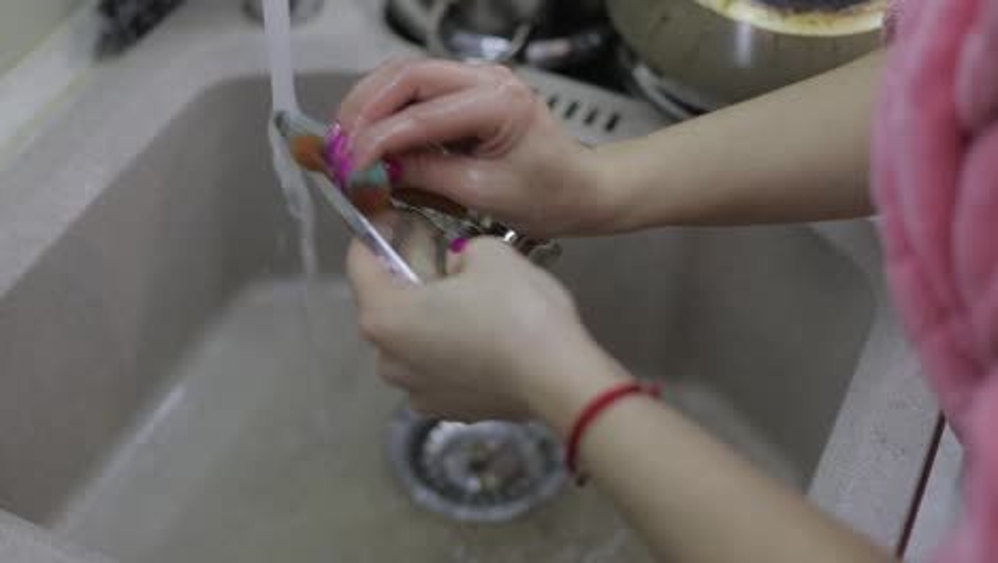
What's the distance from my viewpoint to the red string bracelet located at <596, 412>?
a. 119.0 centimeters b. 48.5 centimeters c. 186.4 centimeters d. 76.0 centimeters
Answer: d.
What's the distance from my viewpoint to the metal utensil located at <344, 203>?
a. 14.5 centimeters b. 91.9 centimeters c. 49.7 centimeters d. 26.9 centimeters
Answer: b.
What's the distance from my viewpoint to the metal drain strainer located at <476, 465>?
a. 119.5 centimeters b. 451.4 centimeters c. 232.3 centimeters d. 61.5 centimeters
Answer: a.
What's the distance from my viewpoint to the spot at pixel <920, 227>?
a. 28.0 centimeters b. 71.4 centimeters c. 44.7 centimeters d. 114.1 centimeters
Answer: b.
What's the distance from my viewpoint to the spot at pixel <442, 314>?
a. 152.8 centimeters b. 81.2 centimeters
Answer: b.
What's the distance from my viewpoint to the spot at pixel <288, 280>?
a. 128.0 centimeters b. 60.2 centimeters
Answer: a.
